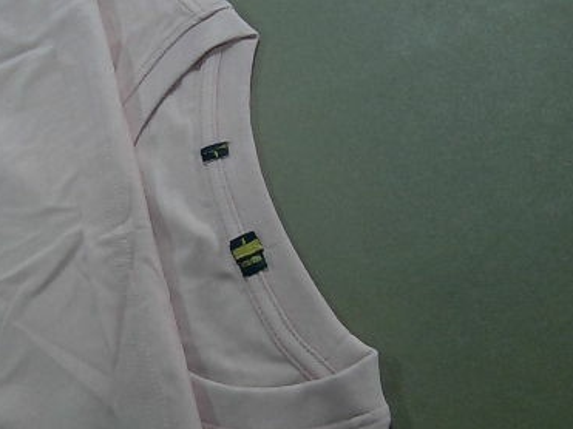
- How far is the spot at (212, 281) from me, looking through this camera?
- ~29.1 cm
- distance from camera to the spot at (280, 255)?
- ~28.8 cm
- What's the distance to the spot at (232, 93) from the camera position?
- ~32.0 cm
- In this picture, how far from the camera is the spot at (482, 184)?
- ~27.8 cm
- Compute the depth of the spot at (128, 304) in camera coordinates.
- ~28.9 cm
